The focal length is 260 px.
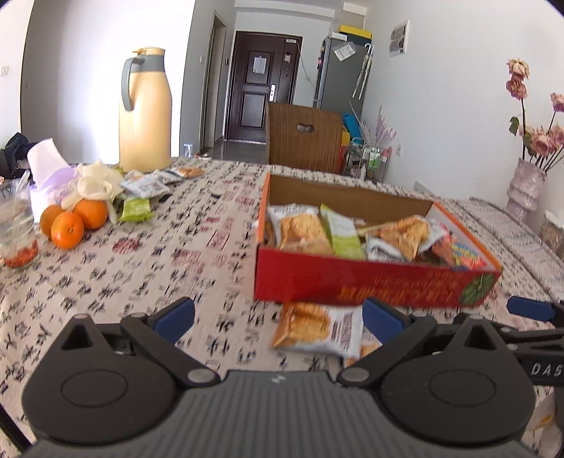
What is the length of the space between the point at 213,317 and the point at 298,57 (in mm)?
4925

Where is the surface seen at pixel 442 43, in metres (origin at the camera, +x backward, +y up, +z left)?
(-1.114, 1.240, -1.062)

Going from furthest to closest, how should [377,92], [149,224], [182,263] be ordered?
[377,92] → [149,224] → [182,263]

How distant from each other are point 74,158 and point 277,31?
3.856 metres

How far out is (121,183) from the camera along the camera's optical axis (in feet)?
1.289

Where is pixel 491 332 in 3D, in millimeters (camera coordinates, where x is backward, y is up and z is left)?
(-66, -35, -76)

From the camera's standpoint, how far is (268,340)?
0.751 feet

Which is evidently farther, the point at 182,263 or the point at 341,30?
the point at 341,30

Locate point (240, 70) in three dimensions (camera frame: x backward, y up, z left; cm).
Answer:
(-405.7, 296.4, 69.8)

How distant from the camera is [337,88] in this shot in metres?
2.716

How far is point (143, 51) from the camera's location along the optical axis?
1.434ft

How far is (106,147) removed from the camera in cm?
251.8

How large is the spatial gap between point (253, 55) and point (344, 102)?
234.4cm

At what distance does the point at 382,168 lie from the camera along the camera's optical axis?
2.070 m

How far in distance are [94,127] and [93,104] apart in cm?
28.8

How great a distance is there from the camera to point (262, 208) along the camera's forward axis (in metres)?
0.304

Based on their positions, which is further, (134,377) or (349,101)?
(349,101)

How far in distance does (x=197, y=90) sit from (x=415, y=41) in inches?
98.21

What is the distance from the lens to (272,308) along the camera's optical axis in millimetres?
266

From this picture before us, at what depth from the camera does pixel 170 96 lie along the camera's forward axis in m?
0.544

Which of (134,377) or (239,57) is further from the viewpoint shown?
(239,57)

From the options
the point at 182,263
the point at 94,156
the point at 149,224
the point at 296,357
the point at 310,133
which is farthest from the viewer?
the point at 94,156

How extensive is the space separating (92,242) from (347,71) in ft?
10.406
